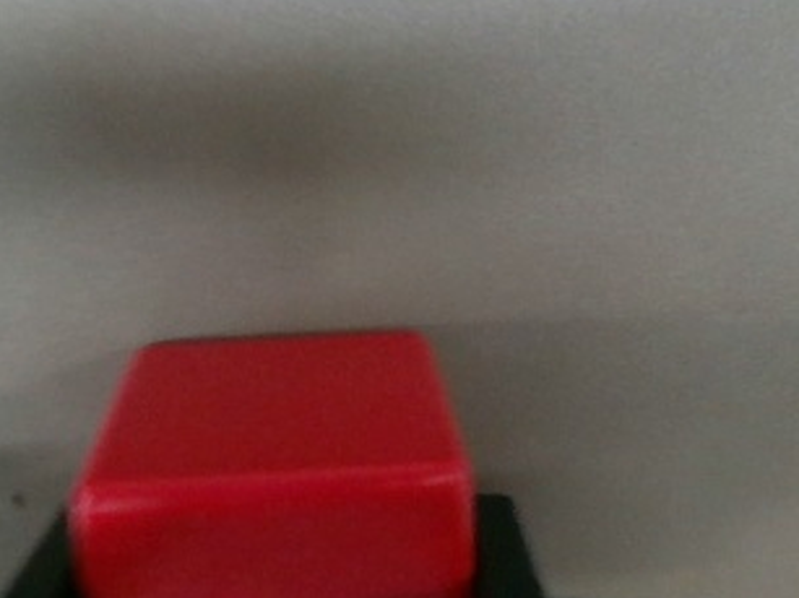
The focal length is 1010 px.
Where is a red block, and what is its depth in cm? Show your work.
Location: (274, 497)
Opposite edges: (76, 555), (472, 555)
Span in pixels = 472 - 76 = 396 px
Physical span ≈ 5.0 cm
Depth = focal length · physical span / span in pixels = 1010 · 5.0 / 396 = 12.8 cm
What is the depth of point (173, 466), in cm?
12.9
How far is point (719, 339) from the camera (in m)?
0.171
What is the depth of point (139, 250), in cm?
16.2
